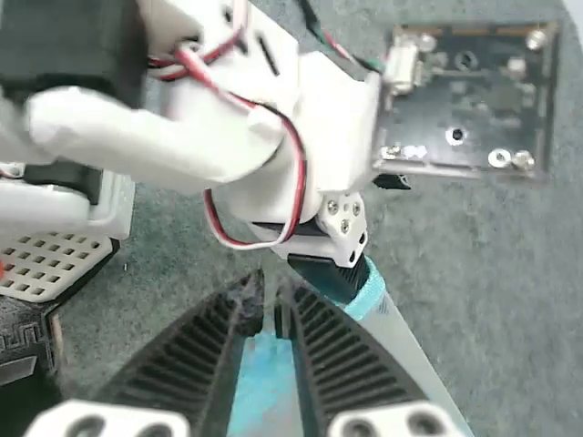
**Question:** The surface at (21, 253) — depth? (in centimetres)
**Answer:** Around 26.0 centimetres.

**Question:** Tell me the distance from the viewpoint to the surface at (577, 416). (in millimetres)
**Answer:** Around 349 millimetres.

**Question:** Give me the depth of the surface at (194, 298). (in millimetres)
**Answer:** Around 299 millimetres.

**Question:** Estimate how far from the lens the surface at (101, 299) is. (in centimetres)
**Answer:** Around 28.3 centimetres.

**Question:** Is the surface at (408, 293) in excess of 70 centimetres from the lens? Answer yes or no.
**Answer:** No.

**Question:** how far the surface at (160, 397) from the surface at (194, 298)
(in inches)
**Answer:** Around 8.7 inches.

